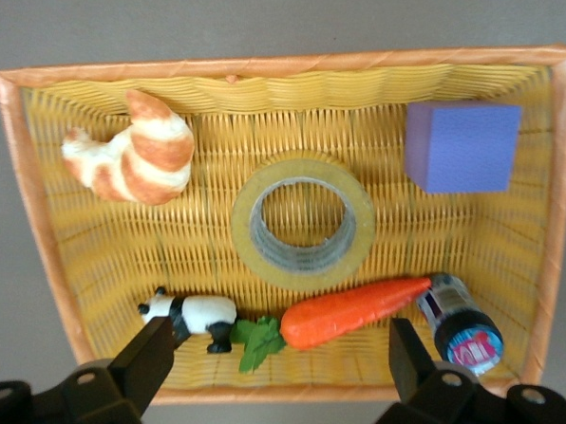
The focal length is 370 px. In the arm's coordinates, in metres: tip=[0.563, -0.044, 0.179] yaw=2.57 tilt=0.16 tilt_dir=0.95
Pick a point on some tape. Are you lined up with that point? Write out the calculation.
Tape: at (289, 267)
Spot straight below the gripper: (294, 219)
Offset right in the picture: about -0.003 m
Offset up in the picture: about -0.028 m
Picture right, in the arm's axes = (cos(yaw), sin(yaw)) = (cos(2.57), sin(2.57)) = (-0.841, 0.541)
Picture up, in the arm's axes = (-sin(yaw), cos(yaw)) = (-0.541, -0.841)
Move = offset right * picture right + offset up * picture up = -0.003 * (-0.841, 0.541) + (-0.028) * (-0.541, -0.841) = (0.018, 0.022) m
New position = tip + move = (0.563, -0.044) + (0.018, 0.022) = (0.581, -0.022) m
Distance to move = sqrt(0.018^2 + 0.022^2) = 0.028 m
Lined up (within 0.02 m)? 0.028 >= 0.02, so no
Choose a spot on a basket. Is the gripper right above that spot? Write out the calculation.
Basket: at (337, 105)
Spot straight below the gripper: (294, 219)
Offset right in the picture: about 0.039 m
Offset up in the picture: about 0.100 m
Picture right, in the arm's axes = (cos(yaw), sin(yaw)) = (cos(2.57), sin(2.57)) = (-0.841, 0.541)
Picture up, in the arm's axes = (-sin(yaw), cos(yaw)) = (-0.541, -0.841)
Move = offset right * picture right + offset up * picture up = 0.039 * (-0.841, 0.541) + 0.100 * (-0.541, -0.841) = (-0.087, -0.063) m
New position = tip + move = (0.563, -0.044) + (-0.087, -0.063) = (0.476, -0.107) m
Distance to move = sqrt((-0.087)^2 + (-0.063)^2) = 0.107 m
Lined up (within 0.02 m)? 0.107 >= 0.02, so no
